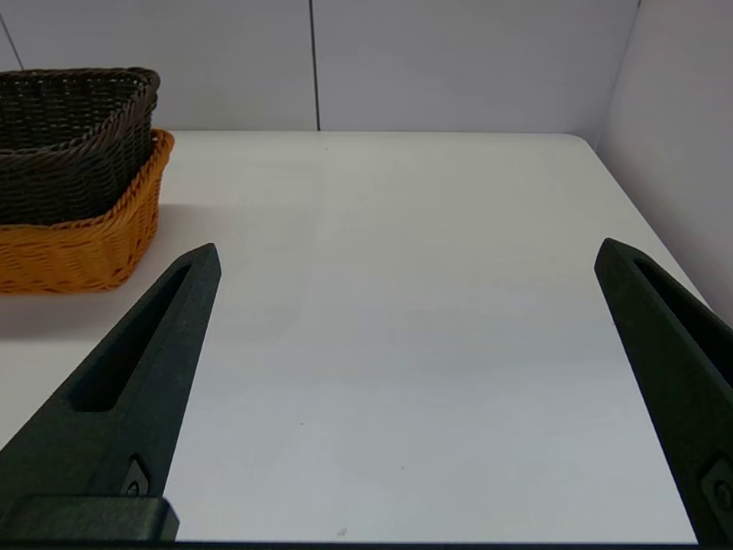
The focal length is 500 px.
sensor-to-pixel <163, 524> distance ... 0.061 meters
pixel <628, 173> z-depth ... 0.612 meters
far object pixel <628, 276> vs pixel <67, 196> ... pixel <67, 196>
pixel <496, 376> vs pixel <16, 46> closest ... pixel <496, 376>
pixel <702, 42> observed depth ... 0.475 meters
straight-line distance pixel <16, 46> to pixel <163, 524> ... 0.799 meters
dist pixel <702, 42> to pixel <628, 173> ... 0.168 meters
